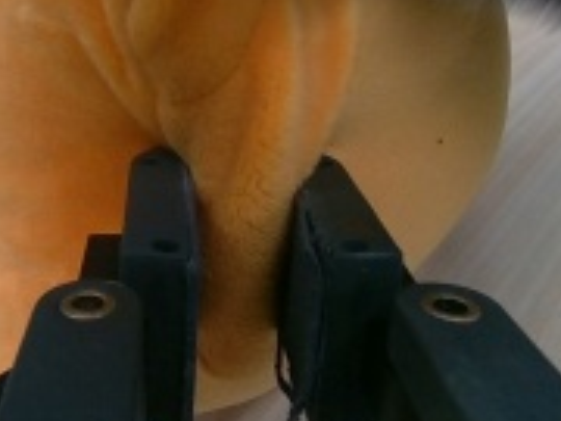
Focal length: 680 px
The range from the camera to the surface at (151, 391) is 8 centimeters.
In camera coordinates, the surface at (204, 400) has a depth of 11 centimeters.
The segment joining the surface at (204, 400) and the surface at (310, 32) has a length of 6 centimeters.
The surface at (67, 341) has a depth from the camera of 7 centimeters.
The actual distance between the surface at (241, 73) and the surface at (151, 391) is close to 5 centimeters.
Compared with the surface at (375, 363), the surface at (310, 32) is farther from the lens by 2 centimeters.
Measured from the camera, the surface at (201, 369) is 10 centimeters away.
The distance between the lens and the surface at (241, 73) is 10 centimeters.
